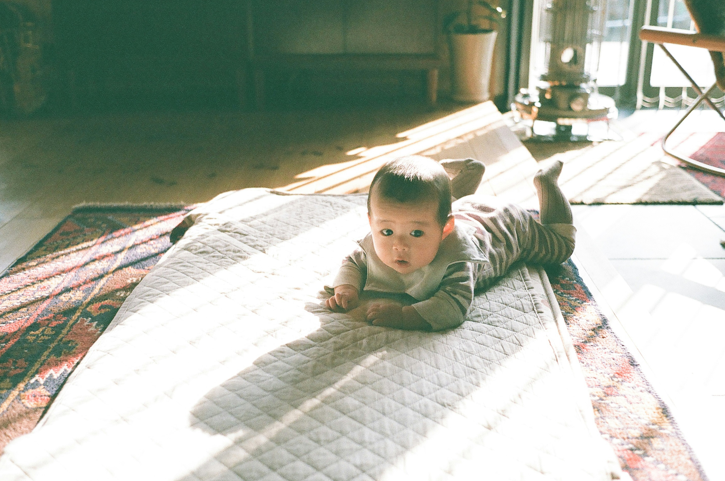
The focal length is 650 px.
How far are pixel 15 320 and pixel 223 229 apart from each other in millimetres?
583

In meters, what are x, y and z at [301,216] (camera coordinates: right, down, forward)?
(-0.19, -0.08, 2.06)

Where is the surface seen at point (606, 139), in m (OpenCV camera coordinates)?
(1.28, -0.53, 3.43)

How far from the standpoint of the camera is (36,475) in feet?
3.41

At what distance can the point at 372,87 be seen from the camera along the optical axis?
172 inches

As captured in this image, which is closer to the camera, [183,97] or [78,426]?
[78,426]

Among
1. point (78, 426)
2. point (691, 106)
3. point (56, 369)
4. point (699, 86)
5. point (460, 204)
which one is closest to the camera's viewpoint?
point (78, 426)

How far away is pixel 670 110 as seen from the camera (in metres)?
4.08

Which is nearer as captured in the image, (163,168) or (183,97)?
(163,168)

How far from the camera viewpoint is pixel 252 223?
1.97 meters

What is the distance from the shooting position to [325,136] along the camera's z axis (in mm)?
3475

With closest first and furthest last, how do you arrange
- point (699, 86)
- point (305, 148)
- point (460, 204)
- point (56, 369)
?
point (56, 369), point (460, 204), point (305, 148), point (699, 86)

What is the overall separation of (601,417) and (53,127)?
3.46 meters

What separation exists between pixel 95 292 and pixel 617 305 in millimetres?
1360

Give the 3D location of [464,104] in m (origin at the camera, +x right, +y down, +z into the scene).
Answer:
(0.65, -0.88, 4.20)

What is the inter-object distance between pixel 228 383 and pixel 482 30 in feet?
11.0

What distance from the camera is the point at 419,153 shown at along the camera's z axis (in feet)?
10.2

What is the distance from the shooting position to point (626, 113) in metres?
4.06

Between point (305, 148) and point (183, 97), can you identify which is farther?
point (183, 97)

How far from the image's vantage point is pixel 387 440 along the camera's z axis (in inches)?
43.1

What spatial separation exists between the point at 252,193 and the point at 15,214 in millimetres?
897

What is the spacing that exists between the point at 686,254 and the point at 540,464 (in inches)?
48.6

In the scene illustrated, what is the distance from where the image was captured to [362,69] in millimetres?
4014
